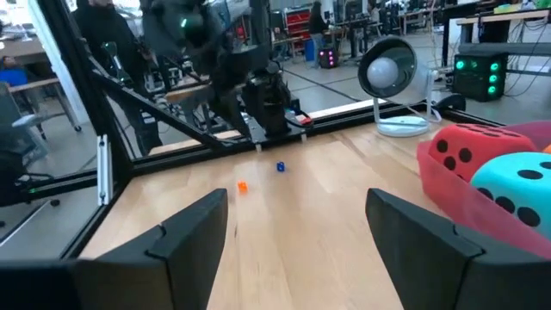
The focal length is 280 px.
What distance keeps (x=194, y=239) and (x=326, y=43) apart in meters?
5.693

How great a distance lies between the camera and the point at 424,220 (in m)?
0.077

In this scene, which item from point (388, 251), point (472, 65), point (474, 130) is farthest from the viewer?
point (472, 65)

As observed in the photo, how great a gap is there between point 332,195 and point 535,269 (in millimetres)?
378

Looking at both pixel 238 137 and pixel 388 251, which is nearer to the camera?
pixel 388 251

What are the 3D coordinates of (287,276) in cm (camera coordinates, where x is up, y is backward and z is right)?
(-13.2, -29.7, 1.3)

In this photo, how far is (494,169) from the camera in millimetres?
266

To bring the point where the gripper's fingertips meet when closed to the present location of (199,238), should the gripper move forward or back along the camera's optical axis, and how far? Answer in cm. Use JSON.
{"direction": "back", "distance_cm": 3.3}

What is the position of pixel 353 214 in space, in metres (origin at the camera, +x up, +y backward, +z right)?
(-0.082, -0.370, 0.104)

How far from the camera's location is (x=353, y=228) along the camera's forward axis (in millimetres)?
346

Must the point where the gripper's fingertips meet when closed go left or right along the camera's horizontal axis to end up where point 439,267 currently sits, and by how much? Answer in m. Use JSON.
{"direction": "right", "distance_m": 0.030}

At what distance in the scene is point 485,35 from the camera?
325.8 centimetres

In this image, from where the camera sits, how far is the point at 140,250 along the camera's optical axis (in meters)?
0.061

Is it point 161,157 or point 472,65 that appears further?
point 472,65

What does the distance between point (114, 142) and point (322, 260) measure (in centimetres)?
50.7

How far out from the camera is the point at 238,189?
1.597 ft

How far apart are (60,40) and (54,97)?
15.217 feet

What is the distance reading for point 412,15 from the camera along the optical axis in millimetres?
5117

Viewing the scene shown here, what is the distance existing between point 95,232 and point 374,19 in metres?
5.736

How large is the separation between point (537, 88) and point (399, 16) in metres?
2.844

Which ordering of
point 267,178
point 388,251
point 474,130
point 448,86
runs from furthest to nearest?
point 448,86, point 267,178, point 474,130, point 388,251

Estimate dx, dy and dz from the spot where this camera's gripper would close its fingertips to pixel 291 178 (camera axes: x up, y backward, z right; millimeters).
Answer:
(-27, -383, 19)

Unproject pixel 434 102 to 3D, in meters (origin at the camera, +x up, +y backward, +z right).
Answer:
(0.113, -0.630, 0.362)

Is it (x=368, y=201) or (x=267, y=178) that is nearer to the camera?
(x=368, y=201)

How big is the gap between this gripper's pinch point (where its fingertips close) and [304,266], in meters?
0.224

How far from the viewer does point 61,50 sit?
516 millimetres

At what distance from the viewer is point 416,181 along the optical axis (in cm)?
41.4
